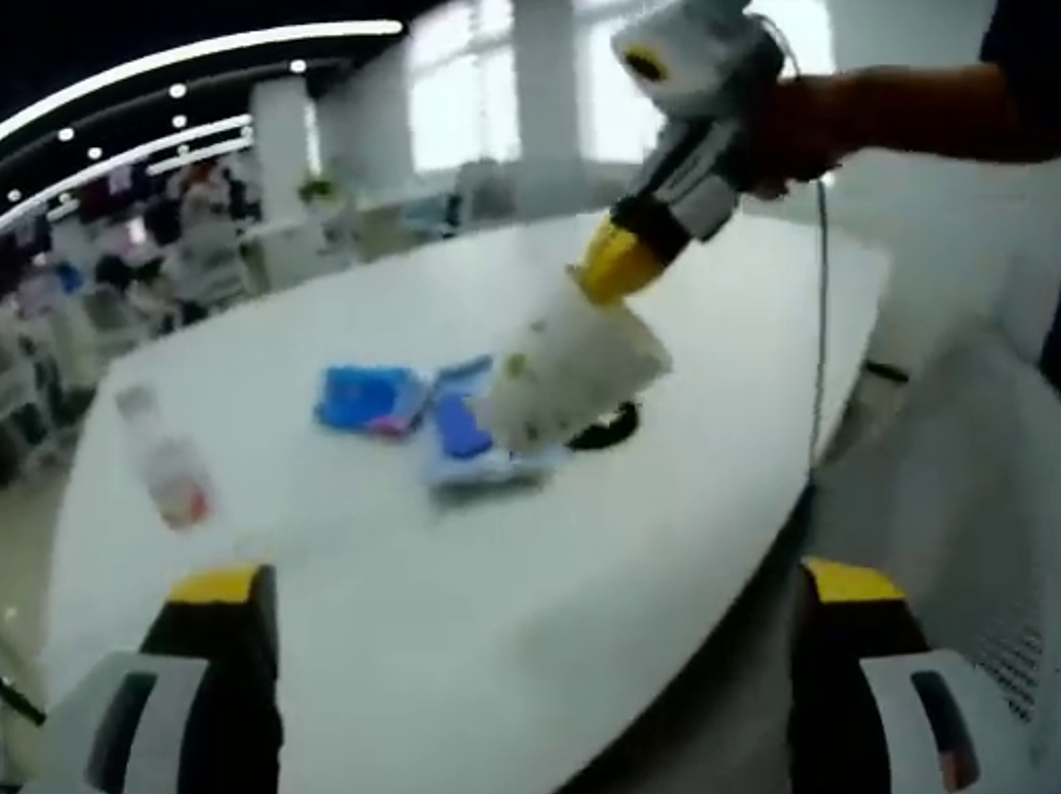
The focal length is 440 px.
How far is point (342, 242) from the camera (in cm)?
290.0
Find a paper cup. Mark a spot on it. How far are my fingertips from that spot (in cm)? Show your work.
Where the fingertips would meet: pixel (519, 556), depth ~ 12.4 cm
Paper cup: pixel (581, 356), depth ~ 18.0 cm
Ahead = object depth - fingertip depth = 18.0 - 12.4 = 5.6 cm
Right of the fingertips ~ 2.4 cm
Down from the fingertips ~ -6.2 cm
Distance = sqrt(ahead**2 + right**2 + down**2) = sqrt(5.6**2 + 2.4**2 + (-6.2)**2) = 8.7 cm
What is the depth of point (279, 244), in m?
2.63
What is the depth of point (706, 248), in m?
1.11
